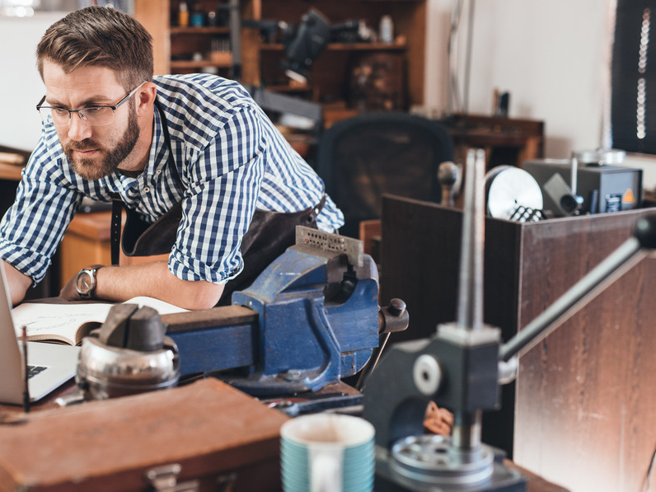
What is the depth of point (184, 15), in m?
4.516
